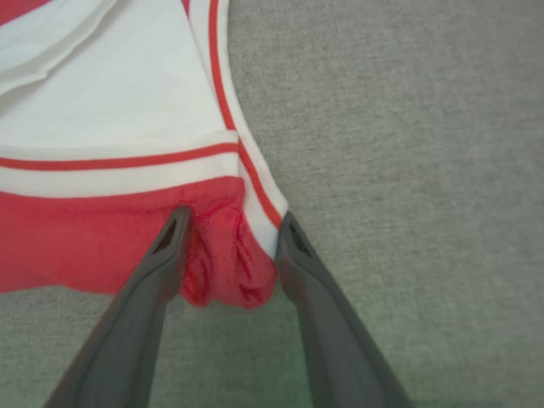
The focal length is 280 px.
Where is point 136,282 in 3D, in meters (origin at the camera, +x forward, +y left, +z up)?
(0.069, 0.036, -0.021)

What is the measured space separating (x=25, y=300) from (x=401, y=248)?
0.453ft

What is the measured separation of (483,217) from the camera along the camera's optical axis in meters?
0.101

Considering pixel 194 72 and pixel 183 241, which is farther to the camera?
pixel 194 72

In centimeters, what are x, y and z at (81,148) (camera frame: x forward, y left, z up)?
(10.0, 7.5, 2.2)

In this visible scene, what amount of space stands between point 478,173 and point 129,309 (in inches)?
4.66

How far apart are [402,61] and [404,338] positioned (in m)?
0.100

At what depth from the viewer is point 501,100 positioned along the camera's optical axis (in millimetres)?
109

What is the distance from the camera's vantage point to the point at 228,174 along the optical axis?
0.099 metres

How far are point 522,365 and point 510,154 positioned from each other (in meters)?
0.069

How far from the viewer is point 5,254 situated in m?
0.092

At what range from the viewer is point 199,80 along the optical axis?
4.24 inches

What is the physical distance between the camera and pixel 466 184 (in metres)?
0.103

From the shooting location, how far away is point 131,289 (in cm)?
6.7

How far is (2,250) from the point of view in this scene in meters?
0.092

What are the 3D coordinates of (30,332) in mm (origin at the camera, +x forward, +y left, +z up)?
(90, 89, -48)

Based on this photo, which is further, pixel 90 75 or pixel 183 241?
pixel 90 75

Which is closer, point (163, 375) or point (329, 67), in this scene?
point (163, 375)

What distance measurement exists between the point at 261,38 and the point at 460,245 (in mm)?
107

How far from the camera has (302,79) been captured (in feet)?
0.360

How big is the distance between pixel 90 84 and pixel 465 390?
0.175m
